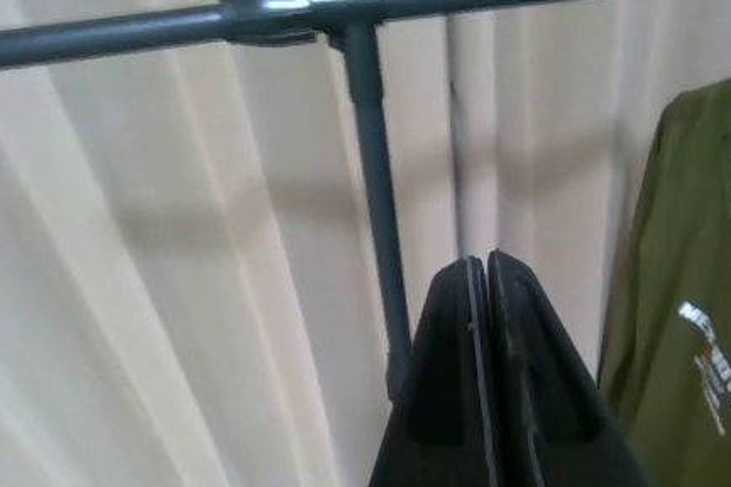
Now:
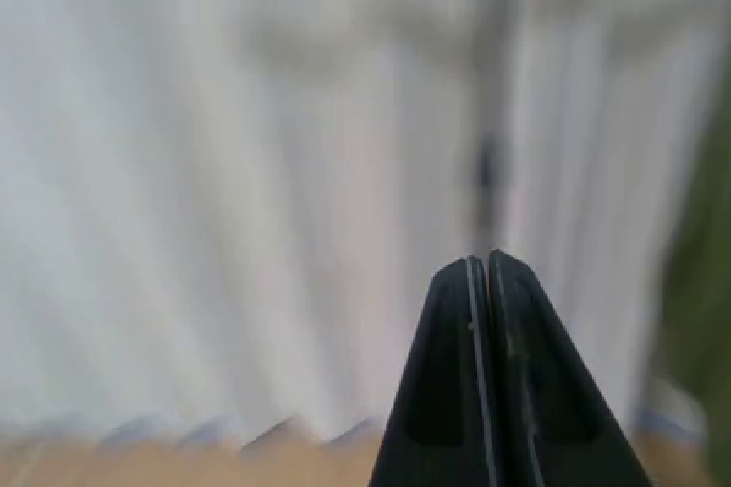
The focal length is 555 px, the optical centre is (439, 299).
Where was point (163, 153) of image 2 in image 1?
[45, 347]
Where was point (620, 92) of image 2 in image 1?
[531, 225]
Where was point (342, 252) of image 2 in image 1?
[265, 412]
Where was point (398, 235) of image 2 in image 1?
[323, 393]
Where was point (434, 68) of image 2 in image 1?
[337, 230]
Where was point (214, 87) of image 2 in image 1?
[95, 277]
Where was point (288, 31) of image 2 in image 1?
[172, 215]
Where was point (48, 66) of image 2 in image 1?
out of view
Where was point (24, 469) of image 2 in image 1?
out of view
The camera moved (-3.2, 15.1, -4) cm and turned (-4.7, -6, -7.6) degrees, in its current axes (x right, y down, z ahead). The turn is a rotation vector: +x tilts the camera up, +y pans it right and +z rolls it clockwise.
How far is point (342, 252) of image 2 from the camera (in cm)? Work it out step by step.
In image 1: (265, 412)
Lens distortion: small
Without the rotation = (265, 412) rotated by (4.7, 6, 7.6) degrees = (319, 344)
Shift in y = 344 - 252 = 92 px
Pixels from centre = 344 - 299 = 45 px
Depth = (focal length * move down - pixels from centre * move ahead) / shift = (555 * 15.1 - 45 * (-4)) / 92 = (8380.5 - (-180)) / 92 = 8560.5 / 92 = 93.0 cm
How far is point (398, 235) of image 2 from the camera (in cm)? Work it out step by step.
In image 1: (323, 393)
Lens distortion: small
Without the rotation = (323, 393) rotated by (4.7, 6, 7.6) degrees = (375, 334)
Shift in y = 334 - 235 = 99 px
Pixels from centre = 334 - 299 = 35 px
Depth = (focal length * move down - pixels from centre * move ahead) / shift = (555 * 15.1 - 35 * (-4)) / 99 = (8380.5 - (-140)) / 99 = 8520.5 / 99 = 86.1 cm
